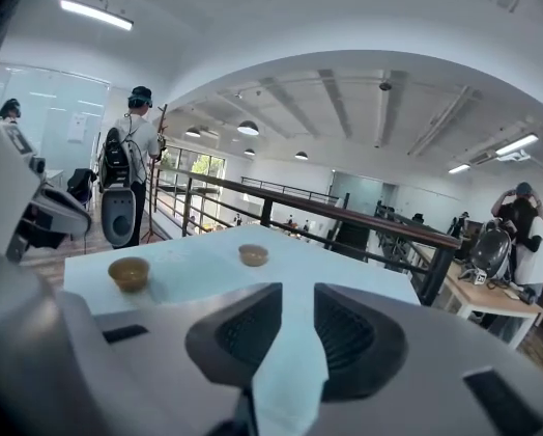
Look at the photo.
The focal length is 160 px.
Would the surface at (433, 240) be farther from the viewpoint than the surface at (179, 94)? Answer: no
How far does the surface at (251, 123) lie from the point of view of this shot? Answer: around 3.32 m
How much deeper does the surface at (387, 132) sit in the image than the surface at (204, 238)? Answer: around 3.09 m
Camera distance of the surface at (373, 107)? Answer: around 3.05 m
